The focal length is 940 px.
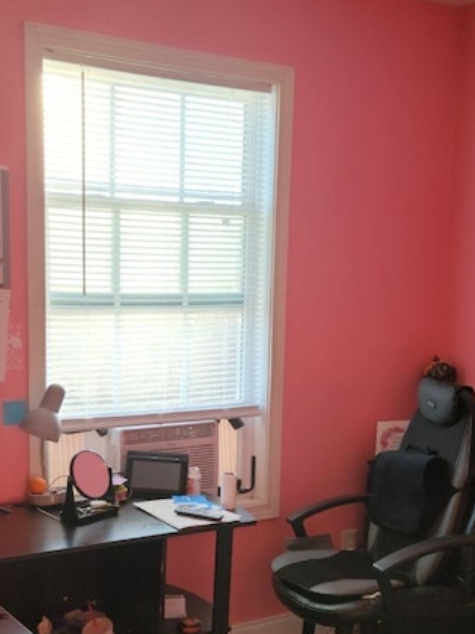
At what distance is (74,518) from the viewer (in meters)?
2.82

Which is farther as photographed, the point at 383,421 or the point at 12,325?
the point at 383,421

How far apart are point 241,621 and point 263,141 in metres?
1.84

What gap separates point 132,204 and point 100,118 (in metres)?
0.30

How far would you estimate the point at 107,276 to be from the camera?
10.6ft

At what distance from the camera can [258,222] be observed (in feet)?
11.8

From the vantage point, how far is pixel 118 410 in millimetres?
3262

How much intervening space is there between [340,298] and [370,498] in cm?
83

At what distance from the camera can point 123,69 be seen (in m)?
3.18

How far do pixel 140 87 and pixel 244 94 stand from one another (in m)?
0.43

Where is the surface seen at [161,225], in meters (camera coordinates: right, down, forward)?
(-0.27, -0.32, 3.35)

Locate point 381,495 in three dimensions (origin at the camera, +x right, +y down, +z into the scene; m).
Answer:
(0.52, 0.64, 3.35)

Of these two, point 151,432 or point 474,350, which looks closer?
point 151,432

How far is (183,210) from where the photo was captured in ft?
11.1

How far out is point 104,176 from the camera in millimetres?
3207

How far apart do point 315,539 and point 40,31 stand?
199 cm

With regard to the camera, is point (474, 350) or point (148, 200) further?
point (474, 350)

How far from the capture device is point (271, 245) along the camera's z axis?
3566mm

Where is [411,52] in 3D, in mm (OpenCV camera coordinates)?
(694, -1049, 3896)

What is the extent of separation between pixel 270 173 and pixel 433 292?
3.25 feet

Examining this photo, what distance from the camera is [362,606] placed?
113 inches
